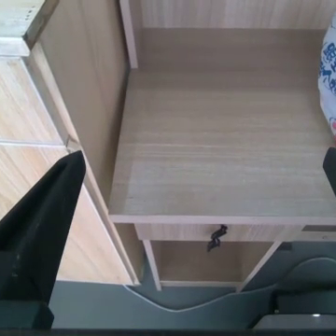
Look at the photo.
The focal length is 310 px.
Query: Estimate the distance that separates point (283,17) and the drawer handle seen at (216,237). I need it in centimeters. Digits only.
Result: 49.9
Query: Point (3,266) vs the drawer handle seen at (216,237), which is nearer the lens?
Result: point (3,266)
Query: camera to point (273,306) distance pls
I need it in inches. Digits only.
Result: 39.9
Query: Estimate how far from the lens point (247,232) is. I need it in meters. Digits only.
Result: 0.535
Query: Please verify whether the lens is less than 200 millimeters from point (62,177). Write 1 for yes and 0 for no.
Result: 1
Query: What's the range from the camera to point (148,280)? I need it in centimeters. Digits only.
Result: 105.8
